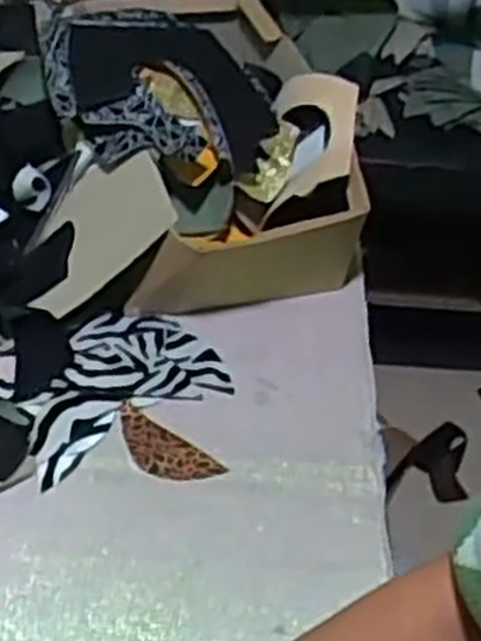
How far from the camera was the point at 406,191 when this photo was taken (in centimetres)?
127.2

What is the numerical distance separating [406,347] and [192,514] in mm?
1115

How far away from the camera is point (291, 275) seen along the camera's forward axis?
2.903ft

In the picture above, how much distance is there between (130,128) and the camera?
0.849 metres

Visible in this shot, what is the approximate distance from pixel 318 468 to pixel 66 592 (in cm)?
22.2

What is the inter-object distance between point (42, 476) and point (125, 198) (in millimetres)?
253

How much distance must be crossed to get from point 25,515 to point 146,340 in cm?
19.3

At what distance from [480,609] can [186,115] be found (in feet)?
1.963

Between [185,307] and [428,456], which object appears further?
[428,456]

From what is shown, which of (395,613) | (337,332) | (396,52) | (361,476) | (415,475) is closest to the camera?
(395,613)

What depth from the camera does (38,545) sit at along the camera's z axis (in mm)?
719

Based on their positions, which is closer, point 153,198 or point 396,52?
point 153,198

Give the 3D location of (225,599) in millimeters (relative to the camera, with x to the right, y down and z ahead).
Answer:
(-12, 199, 725)

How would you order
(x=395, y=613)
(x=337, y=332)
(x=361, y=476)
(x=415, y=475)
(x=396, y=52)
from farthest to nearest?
1. (x=415, y=475)
2. (x=396, y=52)
3. (x=337, y=332)
4. (x=361, y=476)
5. (x=395, y=613)

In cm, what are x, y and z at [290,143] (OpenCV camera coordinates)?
(4.7, -16.8, 93.3)

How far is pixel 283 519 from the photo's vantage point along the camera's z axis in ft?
2.531

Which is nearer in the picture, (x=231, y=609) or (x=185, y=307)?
(x=231, y=609)

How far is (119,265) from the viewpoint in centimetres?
81.7

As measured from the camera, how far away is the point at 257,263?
0.844 m

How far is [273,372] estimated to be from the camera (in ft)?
2.803

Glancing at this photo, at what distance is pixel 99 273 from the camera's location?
825 mm

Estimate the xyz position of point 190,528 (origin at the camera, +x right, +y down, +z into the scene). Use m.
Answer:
(-0.038, 0.156, 0.754)

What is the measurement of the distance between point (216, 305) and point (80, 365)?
0.140m
